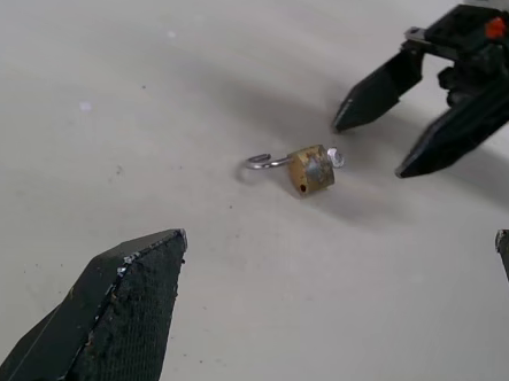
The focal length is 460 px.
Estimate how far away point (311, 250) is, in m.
0.21
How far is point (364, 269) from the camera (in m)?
0.22
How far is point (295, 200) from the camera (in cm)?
22.9
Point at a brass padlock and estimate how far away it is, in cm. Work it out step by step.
Pixel: (311, 163)
Edges: (293, 152), (300, 194)
Span in the image = sqrt((300 - 293)^2 + (194 - 152)^2) = 43 px
Physical span ≈ 2.3 cm
Distance = focal length * physical span / span in the image = 460 * 2.3 / 43 = 24.6 cm
